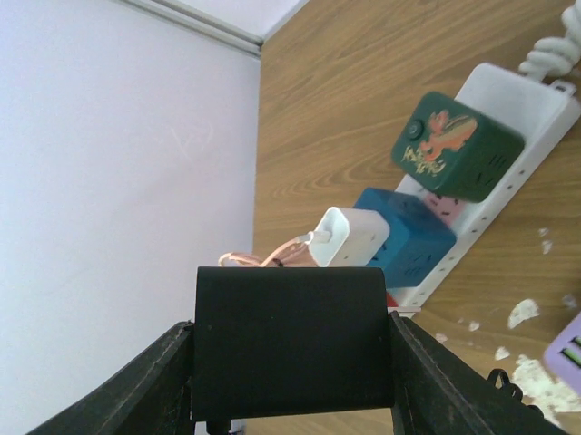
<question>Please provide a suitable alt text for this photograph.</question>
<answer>A black robotic gripper is positioned above a wooden surface near a white power strip holding several colourful adapters.</answer>
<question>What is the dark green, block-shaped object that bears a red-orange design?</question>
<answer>It appears to be a plug-in power adapter.</answer>
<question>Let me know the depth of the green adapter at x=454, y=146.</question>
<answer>Roughly 22.1 cm from the viewpoint.</answer>
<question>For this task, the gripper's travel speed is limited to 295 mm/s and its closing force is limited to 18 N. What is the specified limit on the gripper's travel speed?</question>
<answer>295 mm/s</answer>
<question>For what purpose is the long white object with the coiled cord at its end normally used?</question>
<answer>Supplying electricity to several devices</answer>
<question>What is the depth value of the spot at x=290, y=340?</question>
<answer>I'd estimate 8.8 cm.</answer>
